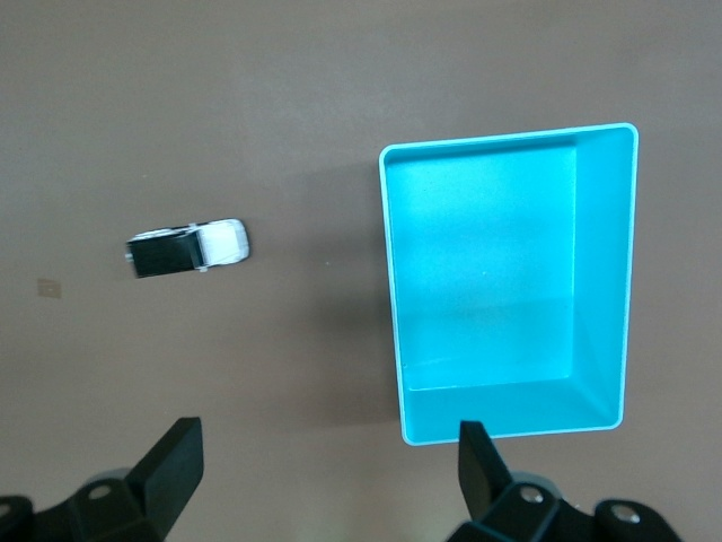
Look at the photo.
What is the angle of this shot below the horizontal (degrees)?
~77°
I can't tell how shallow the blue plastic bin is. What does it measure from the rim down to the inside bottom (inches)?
~3.8 inches
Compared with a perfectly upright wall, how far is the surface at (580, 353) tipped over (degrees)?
~4°
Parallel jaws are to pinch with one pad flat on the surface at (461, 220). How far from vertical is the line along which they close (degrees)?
~0°
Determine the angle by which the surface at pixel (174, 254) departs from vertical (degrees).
~86°
